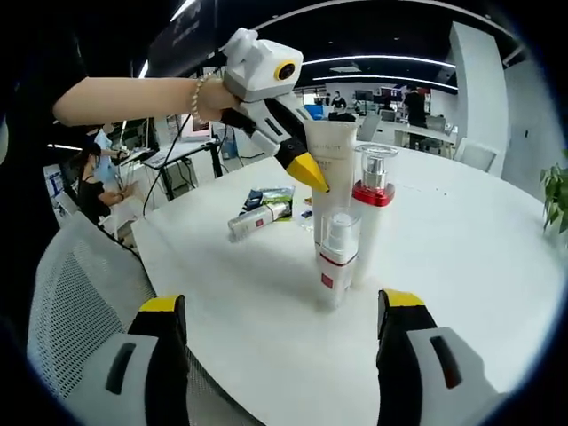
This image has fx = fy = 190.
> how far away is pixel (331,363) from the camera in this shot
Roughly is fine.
Maybe 0.14 m.
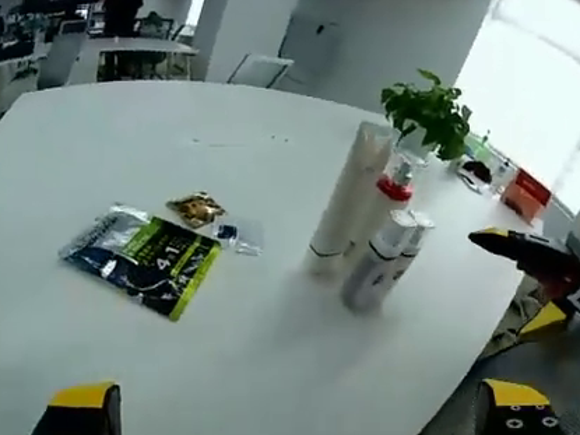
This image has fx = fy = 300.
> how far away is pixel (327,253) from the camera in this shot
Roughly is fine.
Maybe 0.34 m.
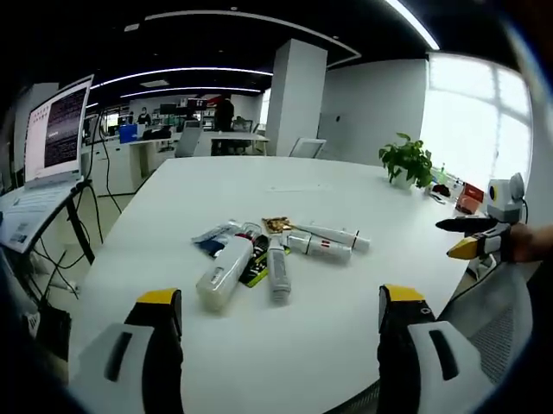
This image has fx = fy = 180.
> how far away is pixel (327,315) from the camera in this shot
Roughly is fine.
Maybe 0.22 m.
